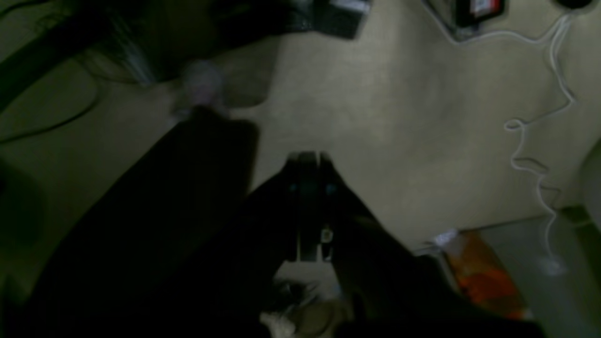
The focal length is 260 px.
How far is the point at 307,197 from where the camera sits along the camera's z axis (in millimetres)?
90

